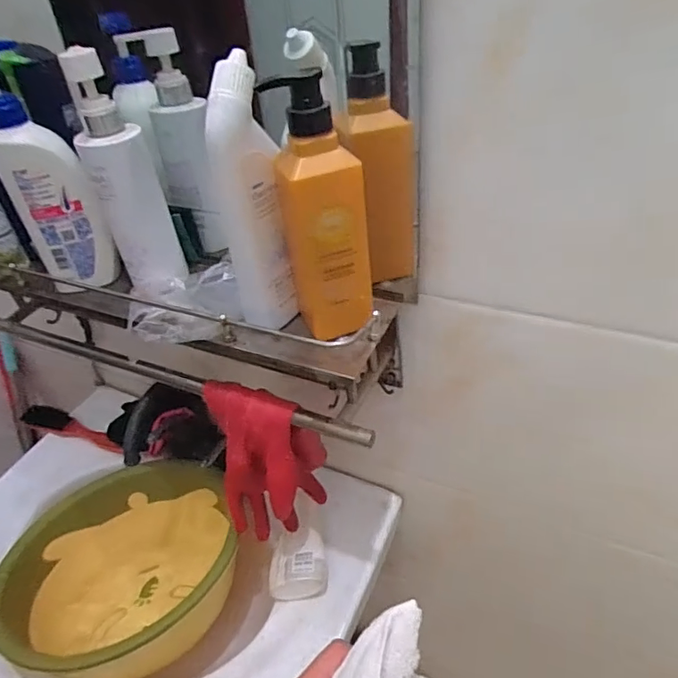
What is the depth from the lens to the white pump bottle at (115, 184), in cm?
52.7
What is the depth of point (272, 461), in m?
0.574
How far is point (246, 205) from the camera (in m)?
0.431
